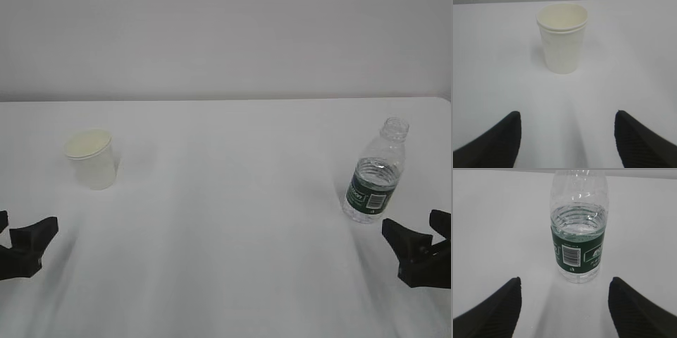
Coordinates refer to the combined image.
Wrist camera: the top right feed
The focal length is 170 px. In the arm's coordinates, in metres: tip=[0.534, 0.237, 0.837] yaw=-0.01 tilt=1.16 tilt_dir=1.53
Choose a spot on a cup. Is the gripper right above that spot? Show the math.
Cup: pixel (563, 38)
Going straight down, the gripper lands at: (561, 164)
Offset right in the picture ≈ -0.004 m
Offset up in the picture ≈ 0.122 m
Picture right, in the arm's axes = (cos(yaw), sin(yaw)) = (cos(-0.01), sin(-0.01)) = (1.000, -0.010)
Picture up, in the arm's axes = (-sin(yaw), cos(yaw)) = (0.010, 1.000)
Move = offset right · picture right + offset up · picture up = -0.004 · (1.000, -0.010) + 0.122 · (0.010, 1.000) = (-0.003, 0.122) m
Target = tip + move = (0.534, 0.237) + (-0.003, 0.122) = (0.531, 0.359) m
Length of the move = √((-0.003)² + 0.122²) = 0.122 m
Lined up (within 0.02 m)? 0.122 ≥ 0.02, so no
